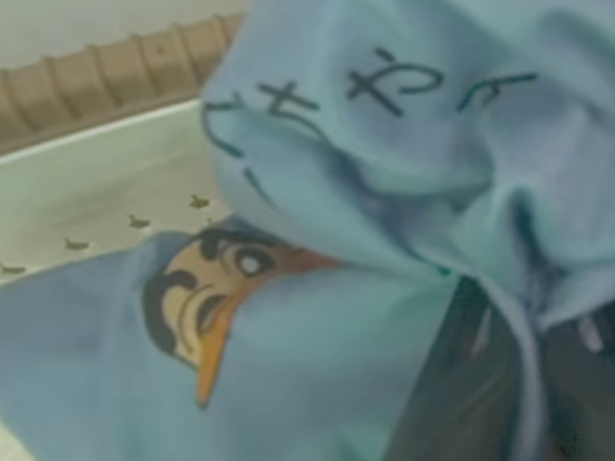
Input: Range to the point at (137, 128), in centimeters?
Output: 16.4 centimeters, roughly.
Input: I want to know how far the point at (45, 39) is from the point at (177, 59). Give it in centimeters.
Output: That's roughly 2.9 centimeters.
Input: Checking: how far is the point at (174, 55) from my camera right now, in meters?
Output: Roughly 0.163 meters from the viewpoint.
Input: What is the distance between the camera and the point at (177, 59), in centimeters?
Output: It's 16.2 centimeters away.
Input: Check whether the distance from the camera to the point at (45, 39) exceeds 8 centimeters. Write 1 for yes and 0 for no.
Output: 1
